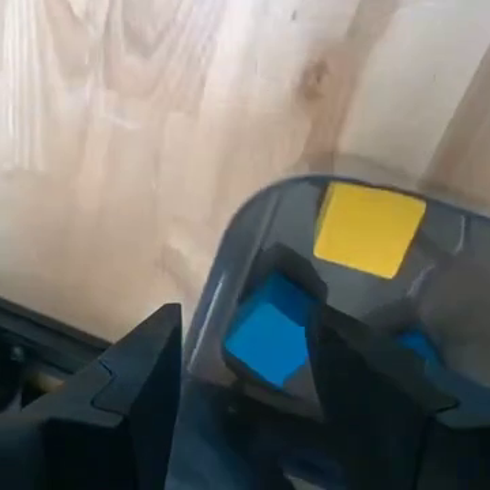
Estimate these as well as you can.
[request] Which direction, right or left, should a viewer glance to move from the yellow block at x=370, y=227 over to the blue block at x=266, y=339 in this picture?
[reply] left
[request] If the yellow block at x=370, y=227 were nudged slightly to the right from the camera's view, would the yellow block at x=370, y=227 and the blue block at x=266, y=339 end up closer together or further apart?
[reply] further apart
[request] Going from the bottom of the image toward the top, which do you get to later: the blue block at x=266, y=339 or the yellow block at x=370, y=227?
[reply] the yellow block
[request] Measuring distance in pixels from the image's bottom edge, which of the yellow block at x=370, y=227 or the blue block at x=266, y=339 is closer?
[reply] the blue block
